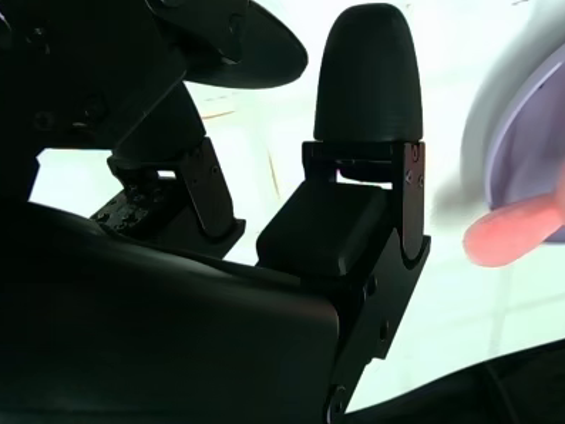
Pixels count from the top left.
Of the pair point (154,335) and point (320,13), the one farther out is point (320,13).
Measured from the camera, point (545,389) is 32.0 inches away.
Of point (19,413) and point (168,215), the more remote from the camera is point (168,215).
